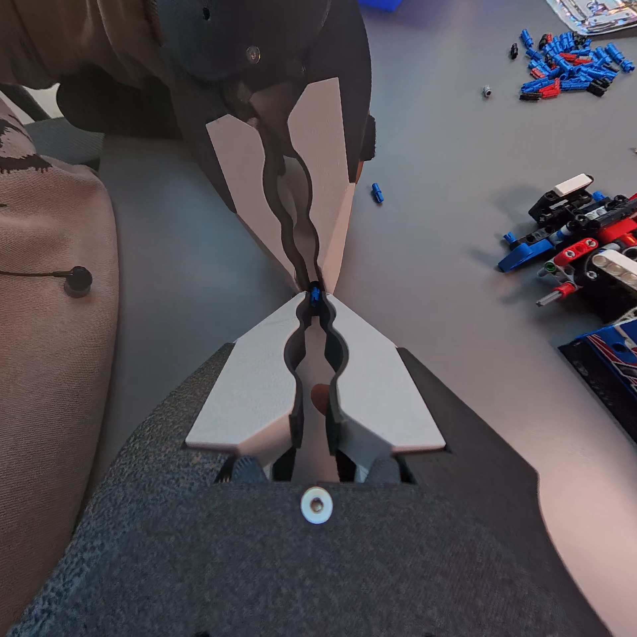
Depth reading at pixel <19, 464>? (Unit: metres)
approx. 0.12 m
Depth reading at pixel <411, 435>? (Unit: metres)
approx. 0.07 m
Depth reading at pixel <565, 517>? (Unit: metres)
approx. 0.14 m
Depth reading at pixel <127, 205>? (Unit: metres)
approx. 0.22 m
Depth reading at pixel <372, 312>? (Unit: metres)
approx. 0.18 m
